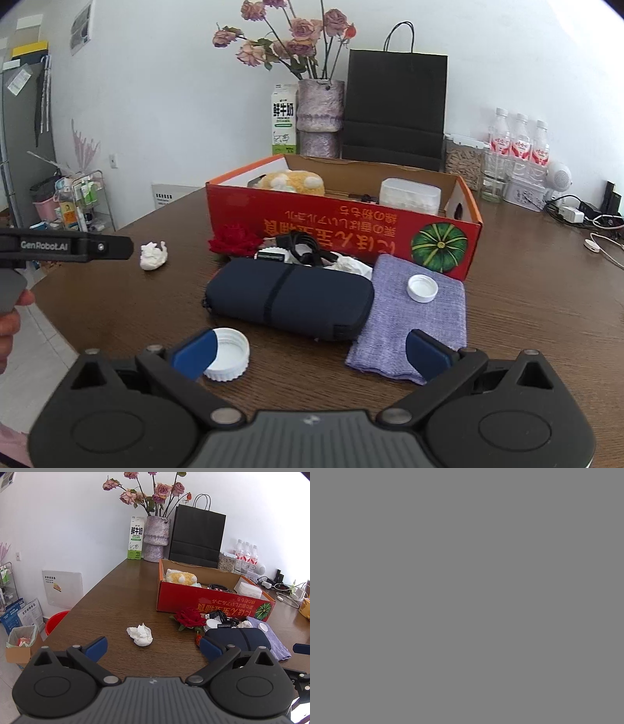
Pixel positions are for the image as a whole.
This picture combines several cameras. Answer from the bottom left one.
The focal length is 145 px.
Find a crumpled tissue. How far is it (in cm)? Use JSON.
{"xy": [140, 634], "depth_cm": 22.3}
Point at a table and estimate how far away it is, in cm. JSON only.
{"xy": [108, 607], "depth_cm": 31.1}
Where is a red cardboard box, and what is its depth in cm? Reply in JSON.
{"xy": [194, 598], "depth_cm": 29.6}
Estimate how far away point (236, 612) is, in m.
0.31
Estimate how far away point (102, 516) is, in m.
0.72
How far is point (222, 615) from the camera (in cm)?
28.1
